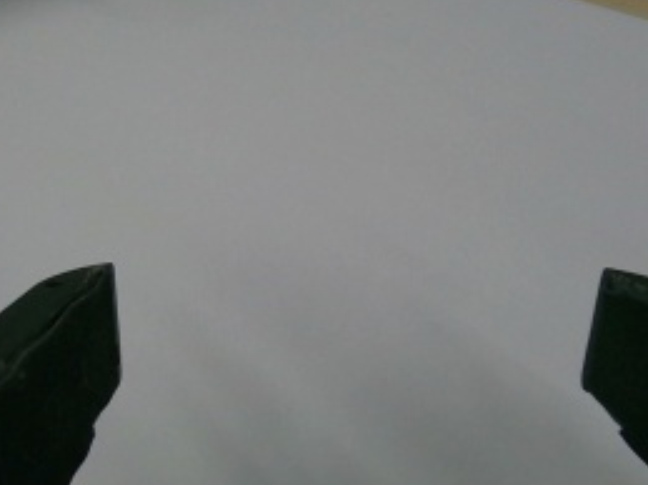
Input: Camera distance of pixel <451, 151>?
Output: 25.6 centimetres
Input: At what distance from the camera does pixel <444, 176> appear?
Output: 24.5 centimetres
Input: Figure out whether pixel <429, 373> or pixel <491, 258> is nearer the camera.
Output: pixel <429, 373>
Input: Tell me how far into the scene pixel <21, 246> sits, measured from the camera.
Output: 21.6 centimetres
